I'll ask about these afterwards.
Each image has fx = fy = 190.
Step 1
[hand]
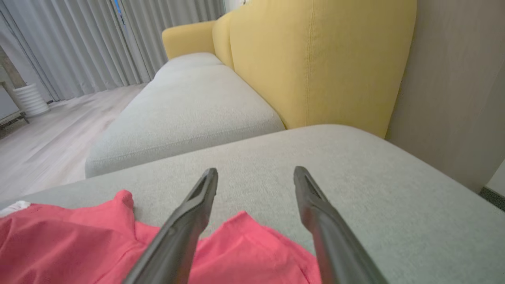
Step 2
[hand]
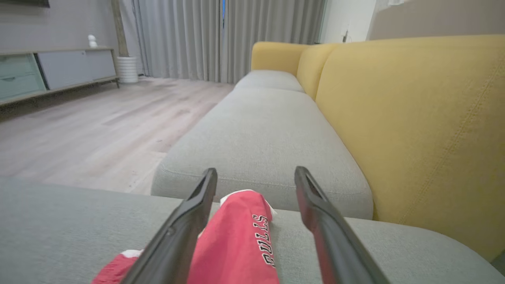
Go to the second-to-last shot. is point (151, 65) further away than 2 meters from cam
yep
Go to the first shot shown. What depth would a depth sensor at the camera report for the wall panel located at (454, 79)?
The camera is 0.42 meters from the wall panel located at (454, 79).
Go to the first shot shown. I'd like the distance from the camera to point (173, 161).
0.35 meters.
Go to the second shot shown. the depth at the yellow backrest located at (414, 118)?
0.40 meters or so.
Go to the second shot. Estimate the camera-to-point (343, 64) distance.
It's roughly 0.89 meters from the lens.
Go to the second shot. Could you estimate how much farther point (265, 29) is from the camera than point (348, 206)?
Approximately 2.49 meters.
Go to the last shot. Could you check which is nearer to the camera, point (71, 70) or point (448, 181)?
The closer one is point (448, 181).
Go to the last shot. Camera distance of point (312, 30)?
Approximately 2.88 meters.
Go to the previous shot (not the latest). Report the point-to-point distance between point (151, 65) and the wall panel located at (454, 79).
approx 3.54 meters
